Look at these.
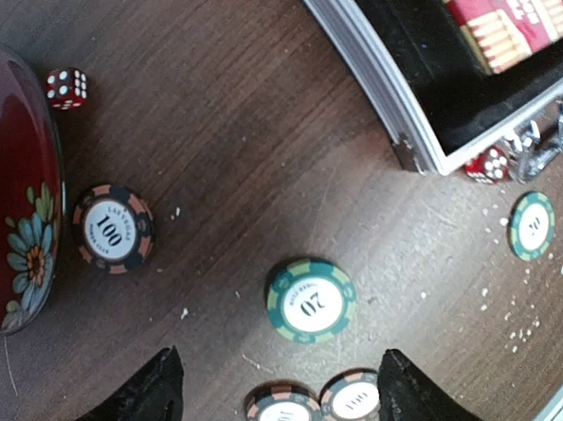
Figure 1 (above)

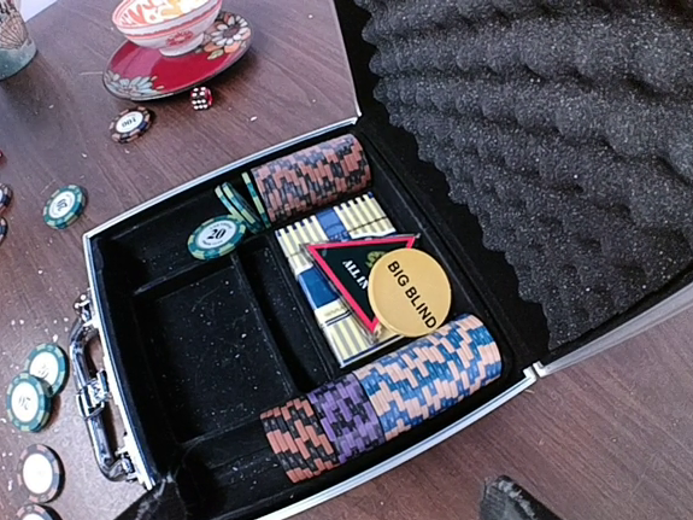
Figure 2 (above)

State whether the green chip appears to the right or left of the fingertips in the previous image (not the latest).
right
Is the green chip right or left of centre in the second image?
left
